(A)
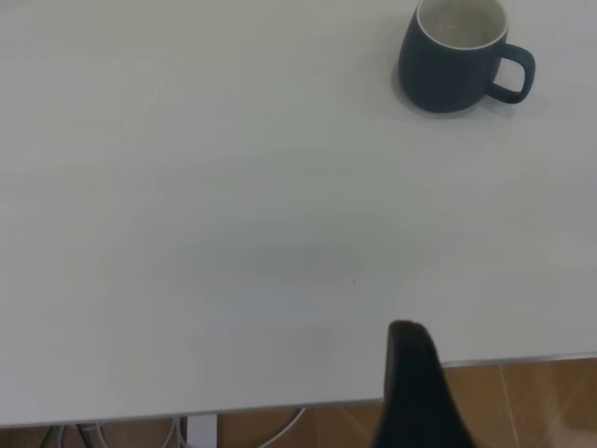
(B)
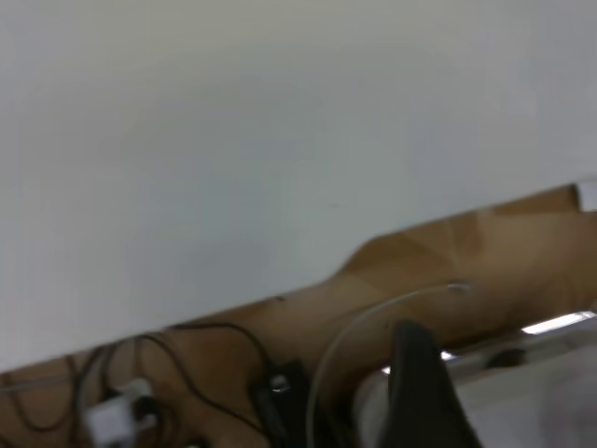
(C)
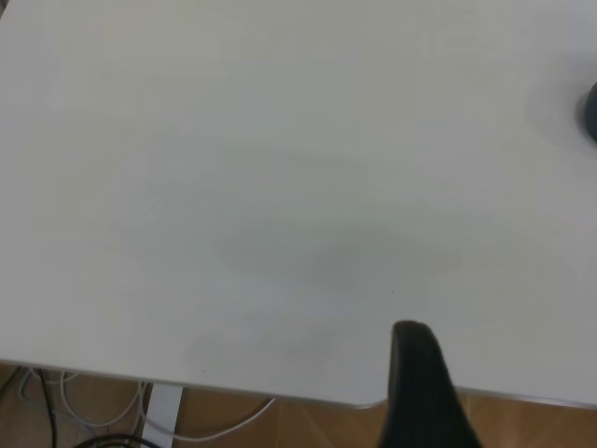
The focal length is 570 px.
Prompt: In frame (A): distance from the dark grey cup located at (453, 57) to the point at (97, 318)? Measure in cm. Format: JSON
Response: {"result_cm": 33.6}

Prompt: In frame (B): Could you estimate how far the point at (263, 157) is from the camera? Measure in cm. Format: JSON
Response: {"result_cm": 41.1}

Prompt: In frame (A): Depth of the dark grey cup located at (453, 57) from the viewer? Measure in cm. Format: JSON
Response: {"result_cm": 44.1}

